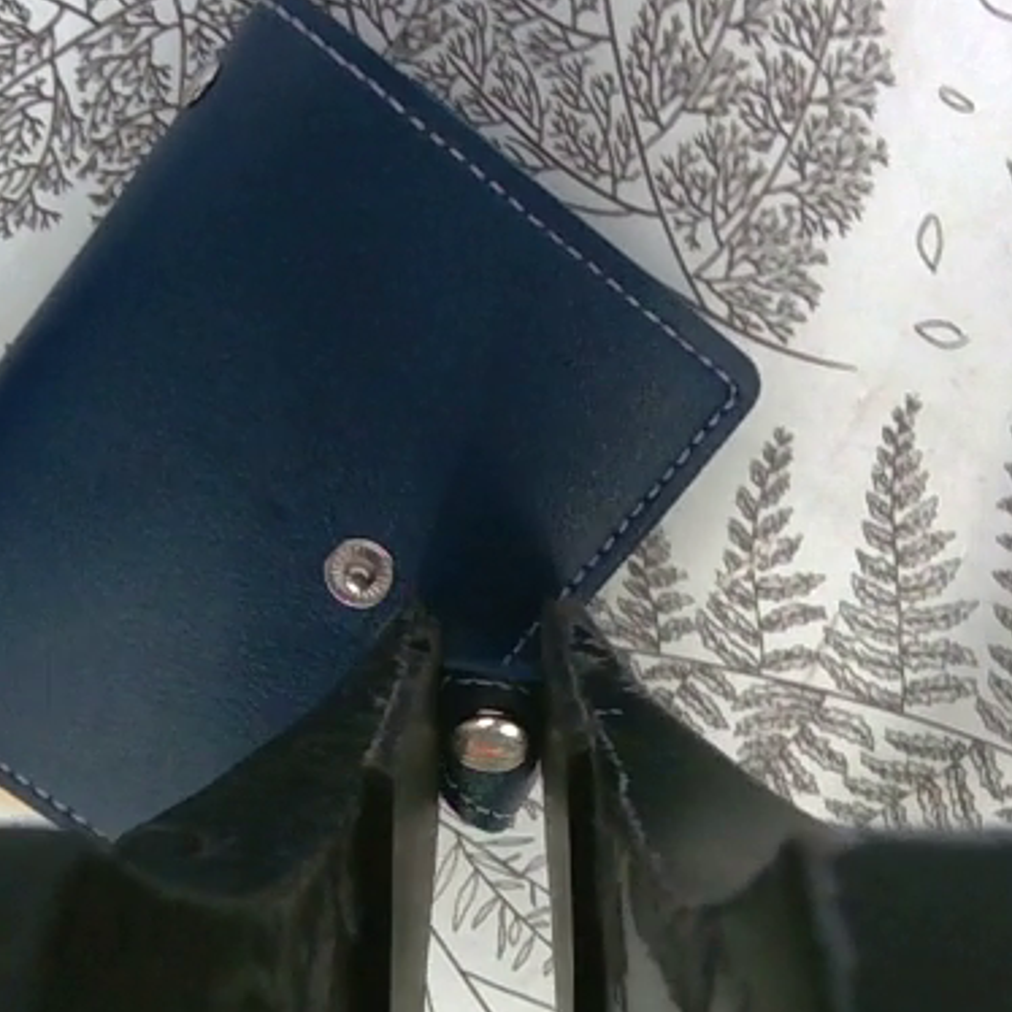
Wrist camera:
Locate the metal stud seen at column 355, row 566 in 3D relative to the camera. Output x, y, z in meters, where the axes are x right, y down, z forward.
(-0.017, 0.010, 0.143)
